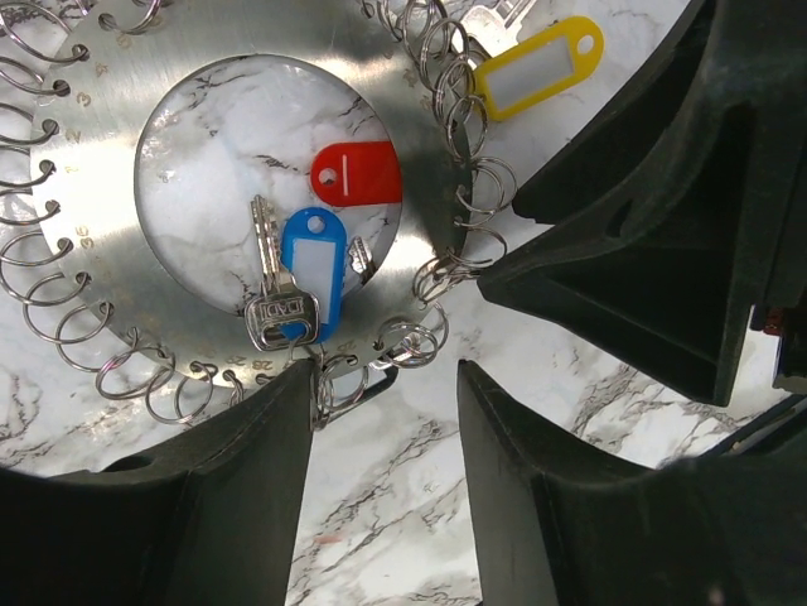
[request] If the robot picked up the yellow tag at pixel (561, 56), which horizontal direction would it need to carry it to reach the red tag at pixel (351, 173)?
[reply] left
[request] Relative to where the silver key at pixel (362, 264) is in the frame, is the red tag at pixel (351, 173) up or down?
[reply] up
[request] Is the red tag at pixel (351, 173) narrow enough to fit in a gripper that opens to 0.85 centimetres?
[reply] no
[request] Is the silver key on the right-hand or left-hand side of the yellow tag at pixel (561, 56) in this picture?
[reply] left
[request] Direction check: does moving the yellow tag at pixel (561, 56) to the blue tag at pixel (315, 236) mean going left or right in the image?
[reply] left
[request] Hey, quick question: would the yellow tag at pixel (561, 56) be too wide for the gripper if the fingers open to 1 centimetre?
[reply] yes
